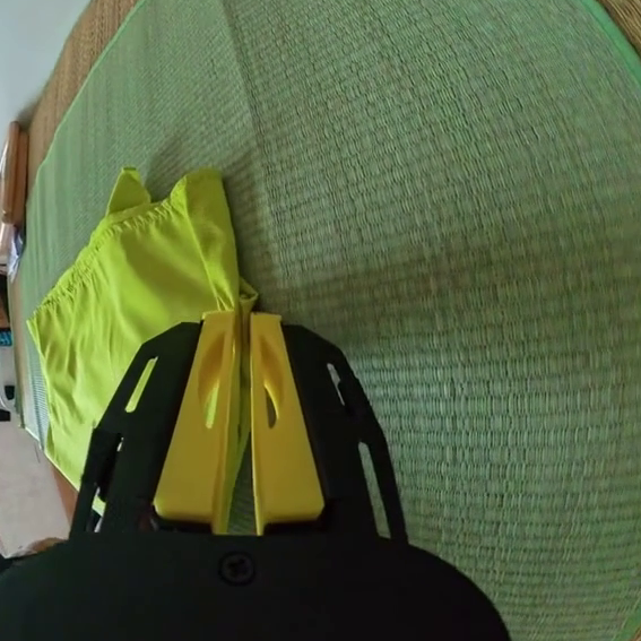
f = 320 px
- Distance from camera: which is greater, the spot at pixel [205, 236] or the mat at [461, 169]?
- The spot at pixel [205, 236]
